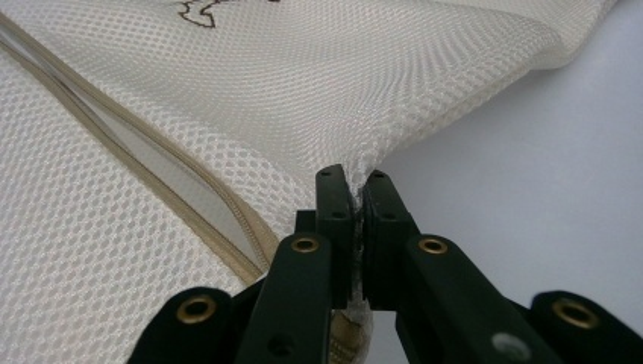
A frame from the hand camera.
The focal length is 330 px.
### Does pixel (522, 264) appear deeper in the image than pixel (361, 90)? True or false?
False.

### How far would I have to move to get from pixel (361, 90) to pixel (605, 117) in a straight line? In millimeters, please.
Approx. 148mm.

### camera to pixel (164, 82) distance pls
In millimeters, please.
Approx. 199mm.

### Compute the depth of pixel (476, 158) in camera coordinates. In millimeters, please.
Approx. 186mm.

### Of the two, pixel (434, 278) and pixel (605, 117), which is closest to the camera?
Pixel (434, 278).

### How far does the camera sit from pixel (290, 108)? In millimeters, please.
Approx. 186mm.

